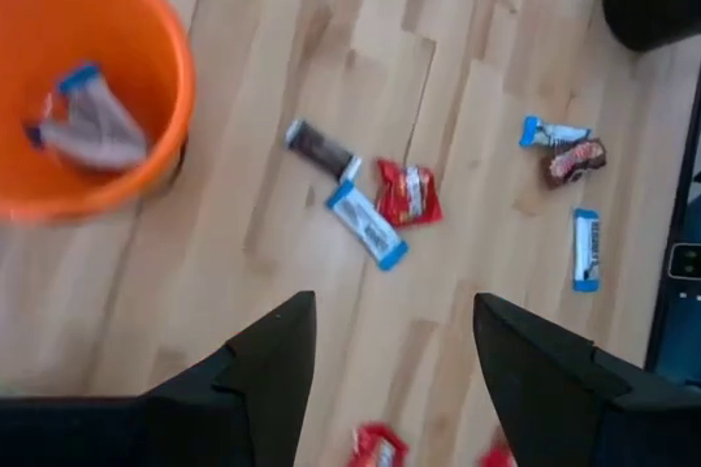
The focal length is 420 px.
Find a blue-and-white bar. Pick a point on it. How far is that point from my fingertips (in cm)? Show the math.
Where the fingertips would meet: pixel (397, 310), depth ~ 11.0 cm
Blue-and-white bar: pixel (94, 119), depth ~ 32.3 cm
Ahead = object depth - fingertip depth = 32.3 - 11.0 = 21.3 cm
Right of the fingertips ~ -21.5 cm
Down from the fingertips ~ -11.0 cm
Straight-line distance = sqrt(ahead**2 + right**2 + down**2) = sqrt(21.3**2 + (-21.5)**2 + (-11.0)**2) = 32.2 cm
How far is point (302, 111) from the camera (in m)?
0.402
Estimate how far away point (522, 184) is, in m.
0.468
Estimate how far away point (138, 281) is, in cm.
36.0
